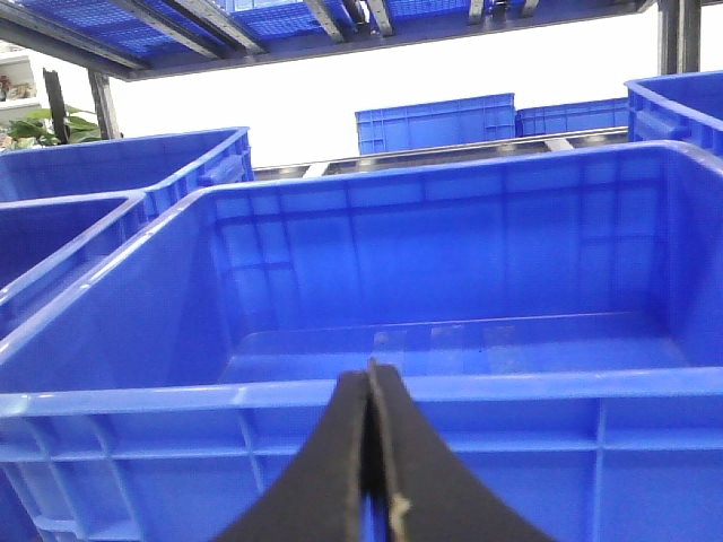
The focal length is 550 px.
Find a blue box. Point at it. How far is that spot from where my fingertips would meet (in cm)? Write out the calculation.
Where the fingertips would meet: at (372, 410), depth ≈ 11.7 cm
Blue box: at (472, 119), depth ≈ 148.3 cm
Forward = object depth − fingertip depth = 148.3 − 11.7 = 136.6 cm
Right of the fingertips ≈ 30.2 cm
Down from the fingertips ≈ -40.2 cm
Straight-line distance = √(forward² + right² + down²) = √(136.6² + 30.2² + (-40.2)²) = 145.6 cm
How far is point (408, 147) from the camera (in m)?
1.510
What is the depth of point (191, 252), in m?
0.485
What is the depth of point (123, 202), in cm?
53.7
